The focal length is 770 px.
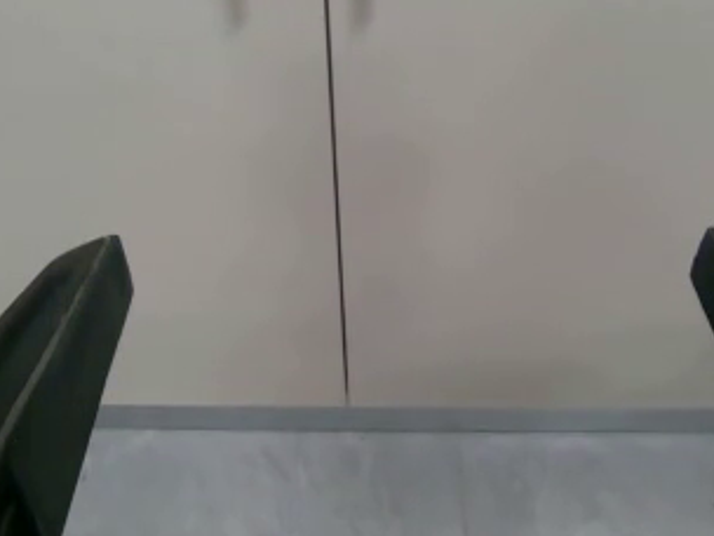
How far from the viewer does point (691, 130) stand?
55.6cm

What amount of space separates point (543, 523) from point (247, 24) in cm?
56.1

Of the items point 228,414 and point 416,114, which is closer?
point 416,114

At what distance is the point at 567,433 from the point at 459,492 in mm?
149

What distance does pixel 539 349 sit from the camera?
0.710 m

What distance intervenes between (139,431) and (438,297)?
40.1 cm

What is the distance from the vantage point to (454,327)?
2.272 ft

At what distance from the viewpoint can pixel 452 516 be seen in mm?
781

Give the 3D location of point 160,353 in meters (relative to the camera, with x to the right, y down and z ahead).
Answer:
(-0.184, 0.079, 0.716)

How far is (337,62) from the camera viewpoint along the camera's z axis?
1.717 ft

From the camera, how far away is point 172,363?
726mm

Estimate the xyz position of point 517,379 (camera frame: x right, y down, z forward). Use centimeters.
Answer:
(15.4, 10.7, 73.8)

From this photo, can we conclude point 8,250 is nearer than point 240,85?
No

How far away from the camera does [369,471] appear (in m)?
0.821

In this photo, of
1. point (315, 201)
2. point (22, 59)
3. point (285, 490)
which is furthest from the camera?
point (285, 490)

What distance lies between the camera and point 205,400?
0.762 m

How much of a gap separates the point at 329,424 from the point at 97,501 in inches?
10.12

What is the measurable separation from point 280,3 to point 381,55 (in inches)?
2.93

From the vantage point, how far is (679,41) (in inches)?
20.13

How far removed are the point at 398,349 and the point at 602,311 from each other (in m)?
0.186

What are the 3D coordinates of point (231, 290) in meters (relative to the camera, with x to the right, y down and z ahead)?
(-0.109, 0.018, 0.663)

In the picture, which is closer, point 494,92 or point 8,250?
point 494,92

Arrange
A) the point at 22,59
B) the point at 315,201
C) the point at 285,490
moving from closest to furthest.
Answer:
the point at 22,59 < the point at 315,201 < the point at 285,490
